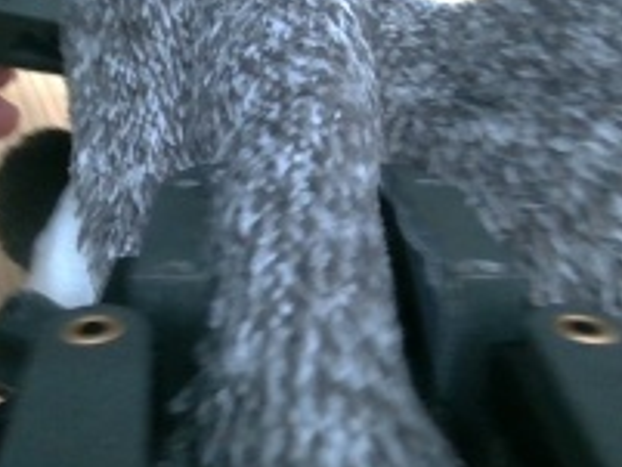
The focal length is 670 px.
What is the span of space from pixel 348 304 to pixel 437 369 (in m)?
0.012

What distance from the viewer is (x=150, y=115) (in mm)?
115

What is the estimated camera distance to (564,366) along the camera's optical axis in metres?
0.067

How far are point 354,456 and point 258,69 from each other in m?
0.060

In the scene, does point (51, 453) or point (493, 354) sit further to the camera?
point (493, 354)

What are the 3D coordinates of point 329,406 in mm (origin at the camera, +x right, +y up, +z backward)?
(2, -17, -68)

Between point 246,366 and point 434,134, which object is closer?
point 246,366

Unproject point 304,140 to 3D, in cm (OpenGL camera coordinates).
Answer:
(-0.1, 1.3, -9.2)

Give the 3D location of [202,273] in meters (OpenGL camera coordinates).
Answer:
(-0.012, -0.005, -0.076)

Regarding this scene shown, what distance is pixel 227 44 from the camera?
111 mm

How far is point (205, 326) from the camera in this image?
0.249 feet

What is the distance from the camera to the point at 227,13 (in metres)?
0.117

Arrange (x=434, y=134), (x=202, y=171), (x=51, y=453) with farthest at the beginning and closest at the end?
(x=434, y=134)
(x=202, y=171)
(x=51, y=453)

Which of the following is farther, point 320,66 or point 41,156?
point 41,156

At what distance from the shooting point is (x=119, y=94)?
0.399ft

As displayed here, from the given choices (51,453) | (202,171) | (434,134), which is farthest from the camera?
(434,134)

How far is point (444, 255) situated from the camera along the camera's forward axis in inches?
3.12

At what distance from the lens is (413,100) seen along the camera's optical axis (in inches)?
5.14

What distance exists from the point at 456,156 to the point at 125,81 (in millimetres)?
62

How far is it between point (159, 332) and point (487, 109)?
0.241 ft

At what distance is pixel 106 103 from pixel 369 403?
81mm

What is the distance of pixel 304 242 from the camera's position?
8.1 cm
